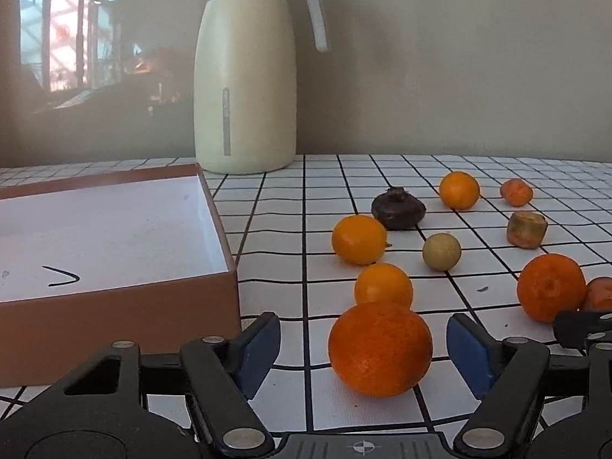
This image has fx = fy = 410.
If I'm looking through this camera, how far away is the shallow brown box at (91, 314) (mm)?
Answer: About 140 millimetres
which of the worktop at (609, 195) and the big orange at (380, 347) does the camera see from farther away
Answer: The worktop
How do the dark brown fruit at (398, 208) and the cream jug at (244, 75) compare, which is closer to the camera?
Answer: The dark brown fruit
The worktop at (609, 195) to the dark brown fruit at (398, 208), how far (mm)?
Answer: About 328 millimetres
